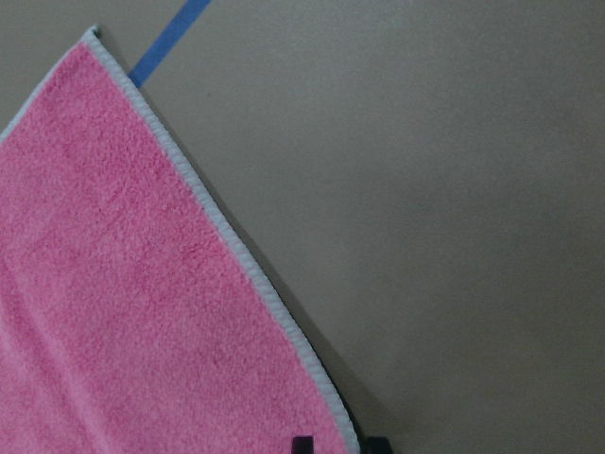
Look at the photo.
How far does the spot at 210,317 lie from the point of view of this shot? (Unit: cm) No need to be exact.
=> 19 centimetres
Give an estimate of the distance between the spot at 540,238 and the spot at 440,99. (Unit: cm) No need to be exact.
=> 6 centimetres
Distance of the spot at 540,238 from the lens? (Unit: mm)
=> 145 millimetres
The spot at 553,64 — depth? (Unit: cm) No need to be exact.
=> 15 centimetres
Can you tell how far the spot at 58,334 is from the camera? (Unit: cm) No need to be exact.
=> 22 centimetres
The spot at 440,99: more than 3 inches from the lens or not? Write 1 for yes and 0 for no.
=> 1
